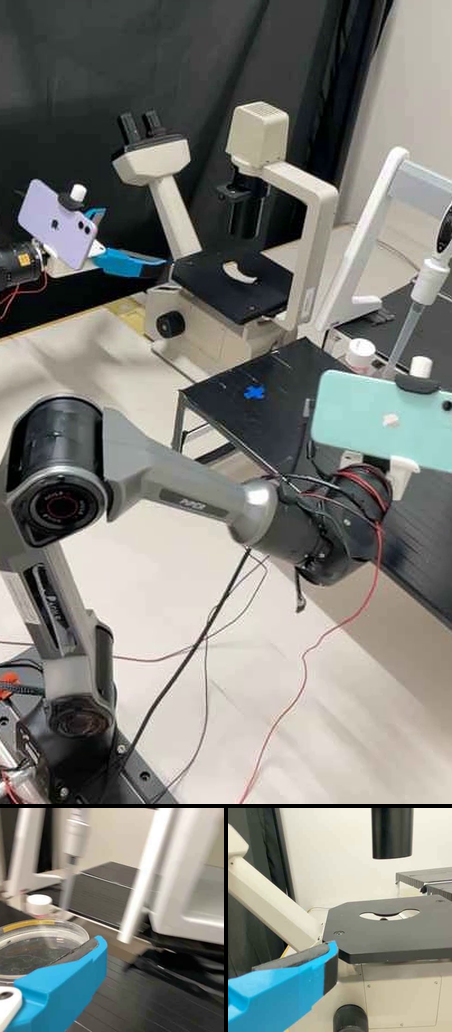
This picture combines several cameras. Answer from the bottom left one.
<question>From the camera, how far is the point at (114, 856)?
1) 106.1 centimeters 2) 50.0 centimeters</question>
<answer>1</answer>
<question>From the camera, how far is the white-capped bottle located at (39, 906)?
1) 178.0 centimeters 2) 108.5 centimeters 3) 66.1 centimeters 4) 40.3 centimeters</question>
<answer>4</answer>
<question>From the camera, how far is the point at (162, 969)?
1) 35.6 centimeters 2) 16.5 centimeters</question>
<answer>1</answer>
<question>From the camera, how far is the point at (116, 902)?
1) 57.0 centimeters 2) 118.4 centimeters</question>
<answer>1</answer>
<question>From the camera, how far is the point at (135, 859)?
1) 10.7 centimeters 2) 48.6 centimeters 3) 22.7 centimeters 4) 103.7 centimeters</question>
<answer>4</answer>
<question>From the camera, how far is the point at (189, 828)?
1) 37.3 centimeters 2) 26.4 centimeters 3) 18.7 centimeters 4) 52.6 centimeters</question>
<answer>2</answer>
